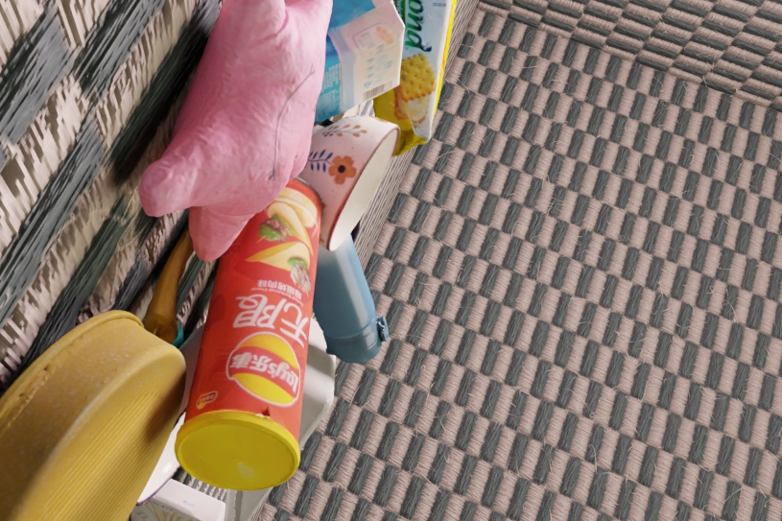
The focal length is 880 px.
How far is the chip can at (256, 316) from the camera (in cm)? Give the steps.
Edges: (290, 182), (262, 489)
True size parallel to the image plane: about 20.2 cm
Apparent size = sqrt((290 - 262)^2 + (489 - 182)^2) = 308 px
Distance from the camera = focal length * true size / apparent size = 880 * 20.2 / 308 = 57.7 cm
